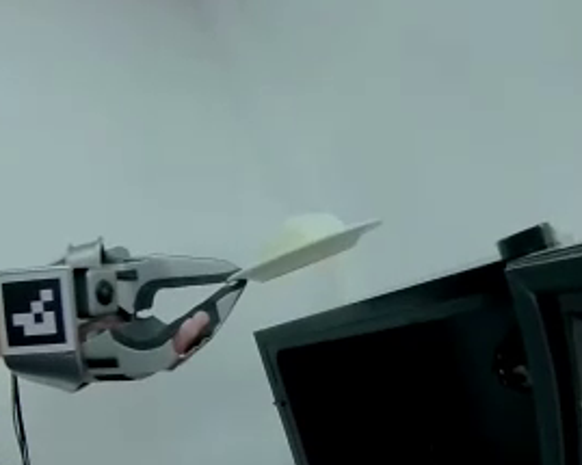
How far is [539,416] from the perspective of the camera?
14.4 centimetres

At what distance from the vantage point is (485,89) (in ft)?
2.113

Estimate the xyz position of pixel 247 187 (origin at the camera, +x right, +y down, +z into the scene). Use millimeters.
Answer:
(-127, -138, 998)

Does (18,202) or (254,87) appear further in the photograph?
(254,87)

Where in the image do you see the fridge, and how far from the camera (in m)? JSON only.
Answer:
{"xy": [425, 412], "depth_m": 0.448}

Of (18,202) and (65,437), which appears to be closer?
(65,437)

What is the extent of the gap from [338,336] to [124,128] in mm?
812

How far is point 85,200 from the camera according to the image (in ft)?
2.271

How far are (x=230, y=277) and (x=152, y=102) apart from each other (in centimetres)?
85.7

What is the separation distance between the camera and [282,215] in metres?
1.027

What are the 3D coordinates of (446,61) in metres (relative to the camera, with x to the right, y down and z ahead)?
(0.339, -0.391, 0.698)

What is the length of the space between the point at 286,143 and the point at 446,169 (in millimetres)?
479

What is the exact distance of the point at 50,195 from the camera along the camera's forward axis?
64.7 centimetres

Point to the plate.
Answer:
(306, 243)

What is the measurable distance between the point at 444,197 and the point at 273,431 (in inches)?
27.20

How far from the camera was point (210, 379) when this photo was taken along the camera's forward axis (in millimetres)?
680

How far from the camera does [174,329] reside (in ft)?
0.700

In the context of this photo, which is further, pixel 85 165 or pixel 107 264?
pixel 85 165

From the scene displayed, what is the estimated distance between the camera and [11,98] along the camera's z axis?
0.680 m
